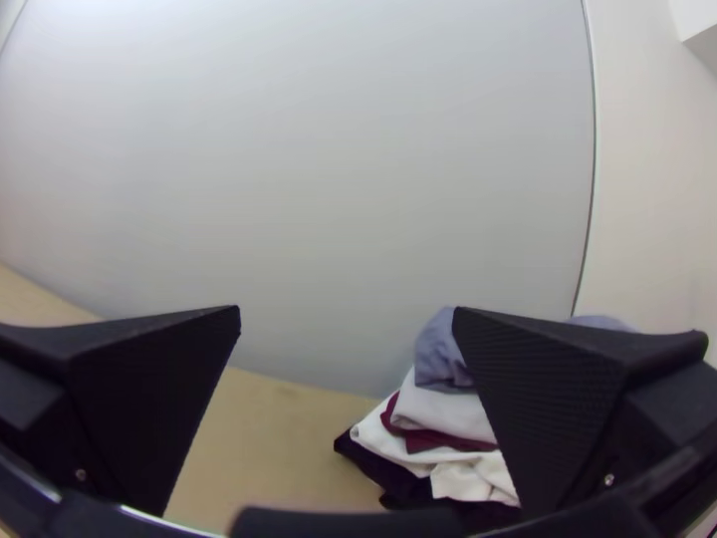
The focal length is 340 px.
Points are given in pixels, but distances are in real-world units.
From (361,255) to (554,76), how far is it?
2.065 feet

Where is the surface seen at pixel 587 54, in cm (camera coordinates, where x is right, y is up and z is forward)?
(62.4, 54.6, 62.4)

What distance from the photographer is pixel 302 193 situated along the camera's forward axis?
0.606 metres

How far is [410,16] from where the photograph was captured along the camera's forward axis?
0.578 meters

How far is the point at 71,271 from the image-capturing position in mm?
583

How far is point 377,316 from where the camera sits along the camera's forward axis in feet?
2.102

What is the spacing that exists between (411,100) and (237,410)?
62.1 cm

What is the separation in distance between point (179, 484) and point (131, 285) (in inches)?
19.11

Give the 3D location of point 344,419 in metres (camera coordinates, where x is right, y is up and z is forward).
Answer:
(-0.021, -0.232, 0.488)

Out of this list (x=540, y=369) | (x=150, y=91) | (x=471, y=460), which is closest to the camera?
(x=540, y=369)

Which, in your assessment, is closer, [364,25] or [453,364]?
[453,364]

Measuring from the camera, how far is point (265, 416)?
1.456 ft

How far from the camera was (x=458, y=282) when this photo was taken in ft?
2.127

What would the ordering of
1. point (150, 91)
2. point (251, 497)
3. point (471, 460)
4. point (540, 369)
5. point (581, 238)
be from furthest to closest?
1. point (581, 238)
2. point (150, 91)
3. point (251, 497)
4. point (471, 460)
5. point (540, 369)

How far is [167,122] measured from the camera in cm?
57.1

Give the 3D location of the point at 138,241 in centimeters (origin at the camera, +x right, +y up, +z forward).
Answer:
(-44.6, 4.4, 59.3)

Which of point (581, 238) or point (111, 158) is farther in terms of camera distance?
point (581, 238)

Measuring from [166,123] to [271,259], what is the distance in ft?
1.184

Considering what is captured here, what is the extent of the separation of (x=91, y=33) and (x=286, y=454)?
1047 millimetres

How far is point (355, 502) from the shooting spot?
1.002 feet

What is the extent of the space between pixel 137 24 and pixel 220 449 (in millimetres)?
898

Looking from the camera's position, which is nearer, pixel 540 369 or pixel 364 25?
pixel 540 369

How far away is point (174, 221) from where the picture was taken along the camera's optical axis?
0.595 metres
